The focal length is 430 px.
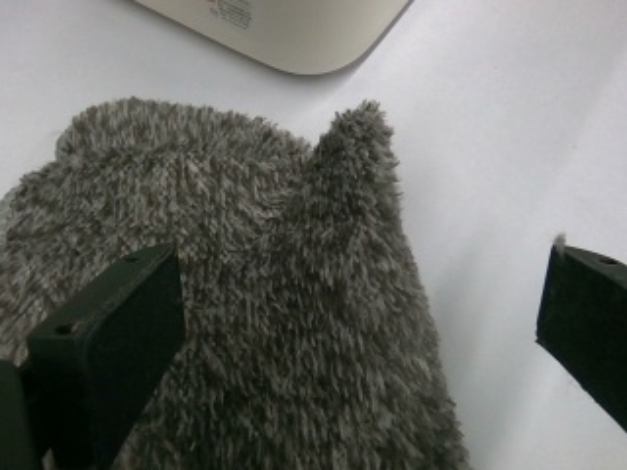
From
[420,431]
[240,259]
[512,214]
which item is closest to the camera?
[420,431]

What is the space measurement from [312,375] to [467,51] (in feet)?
0.534

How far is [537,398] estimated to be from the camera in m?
0.137

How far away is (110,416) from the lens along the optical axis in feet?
0.223

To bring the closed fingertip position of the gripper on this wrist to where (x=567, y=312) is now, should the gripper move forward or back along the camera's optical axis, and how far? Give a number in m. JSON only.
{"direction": "back", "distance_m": 0.038}

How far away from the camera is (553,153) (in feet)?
0.561

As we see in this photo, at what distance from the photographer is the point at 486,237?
0.158 meters

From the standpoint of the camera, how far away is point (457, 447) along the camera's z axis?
108 mm

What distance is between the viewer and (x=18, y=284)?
11.3 cm

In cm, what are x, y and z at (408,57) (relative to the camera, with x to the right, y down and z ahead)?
(4.3, -8.1, 19.2)

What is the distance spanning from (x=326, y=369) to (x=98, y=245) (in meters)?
0.072

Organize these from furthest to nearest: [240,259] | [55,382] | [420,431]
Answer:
[240,259]
[420,431]
[55,382]

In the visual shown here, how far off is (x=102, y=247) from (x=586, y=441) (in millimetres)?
159

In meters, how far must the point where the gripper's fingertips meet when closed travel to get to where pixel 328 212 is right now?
0.018

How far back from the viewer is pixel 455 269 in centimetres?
15.5

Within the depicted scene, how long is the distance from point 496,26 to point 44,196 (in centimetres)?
20.1

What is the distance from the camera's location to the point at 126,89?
7.50 inches

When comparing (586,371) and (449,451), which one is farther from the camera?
(449,451)

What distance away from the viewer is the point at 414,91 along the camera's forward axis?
18.5 centimetres

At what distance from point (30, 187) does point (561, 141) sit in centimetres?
19.5

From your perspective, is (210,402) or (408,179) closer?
(210,402)

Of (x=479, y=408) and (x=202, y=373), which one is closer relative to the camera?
(x=202, y=373)

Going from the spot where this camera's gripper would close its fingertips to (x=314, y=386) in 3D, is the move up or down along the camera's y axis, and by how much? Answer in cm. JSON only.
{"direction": "down", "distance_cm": 3.0}

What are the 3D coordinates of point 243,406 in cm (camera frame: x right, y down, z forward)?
(-1.7, 4.2, 10.5)

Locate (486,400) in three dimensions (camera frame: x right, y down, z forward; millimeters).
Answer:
(57, 54, 138)

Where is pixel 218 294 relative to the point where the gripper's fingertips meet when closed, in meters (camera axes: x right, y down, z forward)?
(-0.038, 0.009, 0.004)

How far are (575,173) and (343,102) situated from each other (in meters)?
0.099
